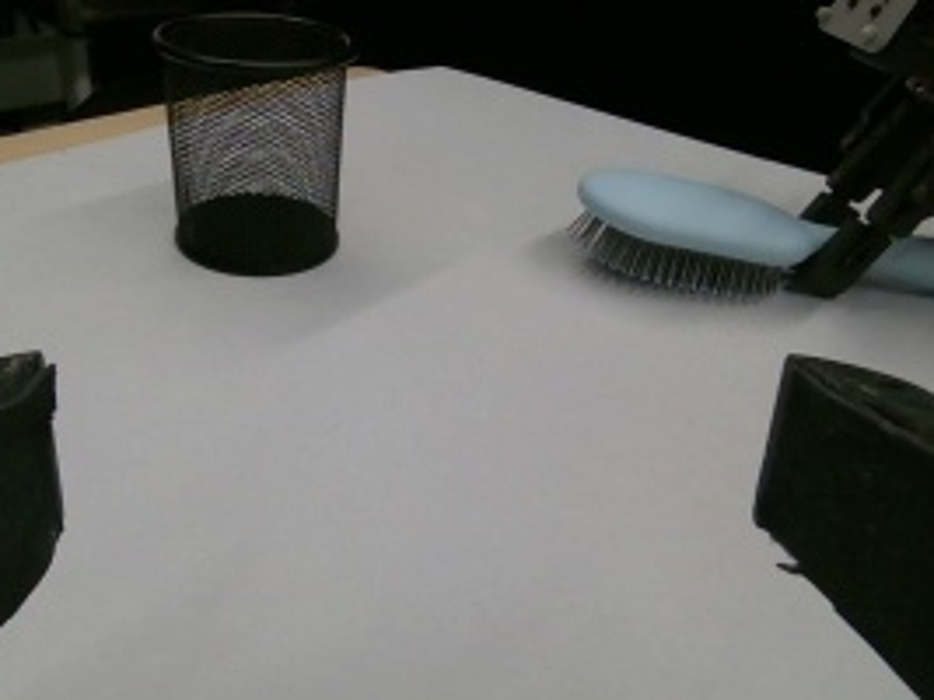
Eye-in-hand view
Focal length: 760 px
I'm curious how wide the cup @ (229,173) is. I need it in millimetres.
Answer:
Around 76 mm.
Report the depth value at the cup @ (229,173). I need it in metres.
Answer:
Around 0.332 m.
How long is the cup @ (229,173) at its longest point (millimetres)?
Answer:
Around 127 mm.
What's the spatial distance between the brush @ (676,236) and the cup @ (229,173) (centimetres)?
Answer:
Around 20.8 cm.
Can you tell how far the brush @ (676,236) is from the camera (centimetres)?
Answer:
Around 35.5 cm.
